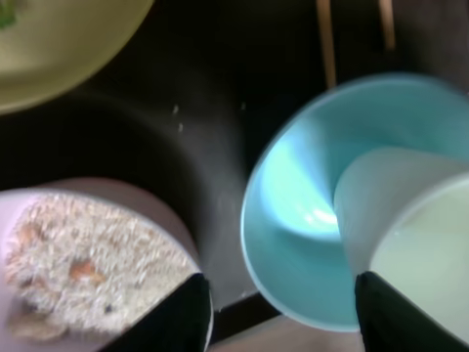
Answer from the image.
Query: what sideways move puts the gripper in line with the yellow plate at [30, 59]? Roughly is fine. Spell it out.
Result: left: ten centimetres
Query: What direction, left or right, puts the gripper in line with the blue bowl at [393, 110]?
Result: right
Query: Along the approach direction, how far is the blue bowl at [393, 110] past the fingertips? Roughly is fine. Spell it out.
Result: eight centimetres
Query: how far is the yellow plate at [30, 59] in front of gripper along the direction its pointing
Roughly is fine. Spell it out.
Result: seven centimetres
